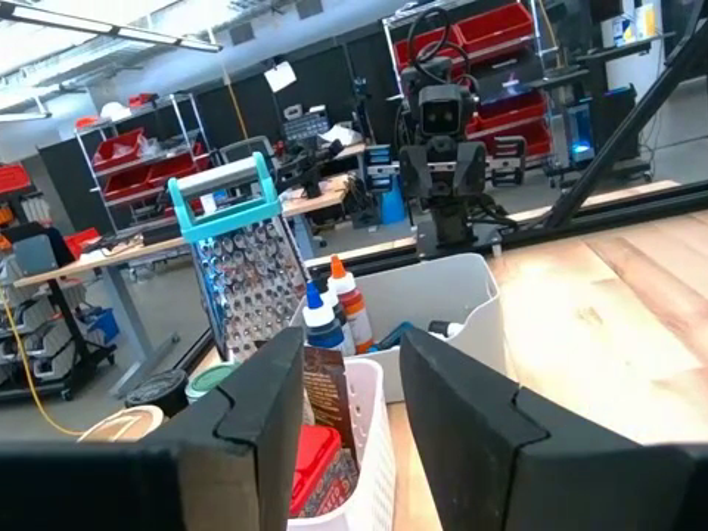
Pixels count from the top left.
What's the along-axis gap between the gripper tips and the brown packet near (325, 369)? 16.1cm.
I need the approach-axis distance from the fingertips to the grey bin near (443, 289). 38.9cm.
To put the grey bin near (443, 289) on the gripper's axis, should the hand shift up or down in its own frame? Down.
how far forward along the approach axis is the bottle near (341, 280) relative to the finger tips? 37.3cm.
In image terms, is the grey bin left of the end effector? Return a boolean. False
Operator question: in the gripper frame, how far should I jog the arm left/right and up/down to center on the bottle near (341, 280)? Right: 2.1cm and down: 12.7cm.
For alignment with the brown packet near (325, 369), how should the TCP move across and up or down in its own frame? Left: 0.2cm and down: 10.4cm.
